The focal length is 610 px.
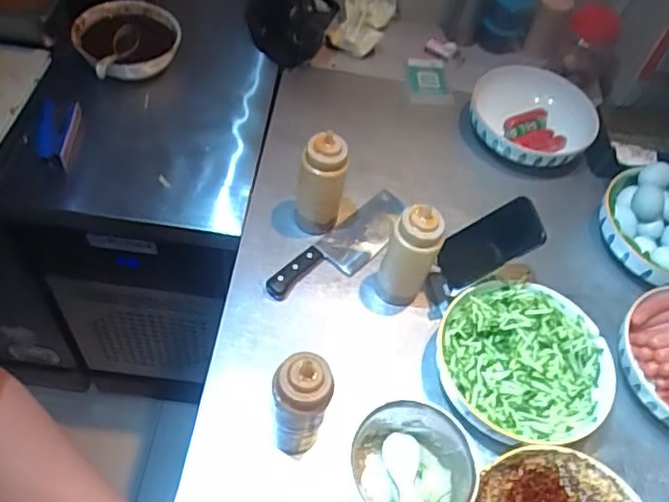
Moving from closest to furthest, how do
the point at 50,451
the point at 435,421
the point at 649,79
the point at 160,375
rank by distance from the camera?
the point at 50,451
the point at 435,421
the point at 649,79
the point at 160,375

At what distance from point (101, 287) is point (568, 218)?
0.83 m

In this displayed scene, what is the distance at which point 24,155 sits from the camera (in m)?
0.90

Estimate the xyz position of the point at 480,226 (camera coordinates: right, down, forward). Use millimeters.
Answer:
(197, -33, 819)

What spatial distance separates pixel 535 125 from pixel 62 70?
0.85 meters

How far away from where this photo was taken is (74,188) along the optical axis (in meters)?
0.94

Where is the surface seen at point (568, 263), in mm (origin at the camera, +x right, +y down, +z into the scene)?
(376, 19, 974)

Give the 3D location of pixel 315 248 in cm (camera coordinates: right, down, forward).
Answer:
(-2.8, -0.4, 88.9)

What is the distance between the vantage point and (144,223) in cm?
88.9

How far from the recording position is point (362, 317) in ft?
2.83

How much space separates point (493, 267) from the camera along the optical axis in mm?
831

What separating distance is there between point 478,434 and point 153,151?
25.76 inches

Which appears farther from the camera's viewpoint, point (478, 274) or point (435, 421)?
point (478, 274)

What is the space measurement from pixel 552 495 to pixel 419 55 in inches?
32.63

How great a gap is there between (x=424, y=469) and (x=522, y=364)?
0.19 meters

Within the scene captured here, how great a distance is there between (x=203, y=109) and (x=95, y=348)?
59.0cm

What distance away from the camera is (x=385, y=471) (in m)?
0.73

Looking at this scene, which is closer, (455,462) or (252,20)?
(455,462)

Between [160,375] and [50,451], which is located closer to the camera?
[50,451]

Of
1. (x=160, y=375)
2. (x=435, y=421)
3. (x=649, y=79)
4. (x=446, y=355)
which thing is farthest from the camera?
(x=160, y=375)

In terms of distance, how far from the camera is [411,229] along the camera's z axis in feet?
2.52

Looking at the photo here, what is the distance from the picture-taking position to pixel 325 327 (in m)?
0.85

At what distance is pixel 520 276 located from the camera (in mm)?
851
